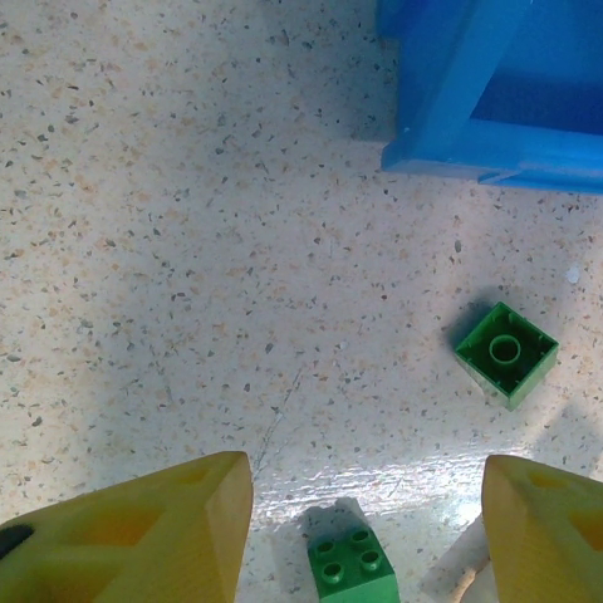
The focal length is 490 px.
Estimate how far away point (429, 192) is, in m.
0.216
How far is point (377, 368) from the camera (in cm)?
21.8
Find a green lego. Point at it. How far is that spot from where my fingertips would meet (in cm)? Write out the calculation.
Where the fingertips would meet: at (365, 480), depth ≈ 9.3 cm
Green lego: at (353, 567), depth ≈ 20.1 cm
Ahead = object depth - fingertip depth = 20.1 - 9.3 = 10.8 cm
Right of the fingertips ≈ -0.4 cm
Down from the fingertips ≈ 7.6 cm
Straight-line distance = sqrt(ahead^2 + right^2 + down^2) = sqrt(10.8^2 + (-0.4)^2 + 7.6^2) = 13.2 cm
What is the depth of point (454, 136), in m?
0.148
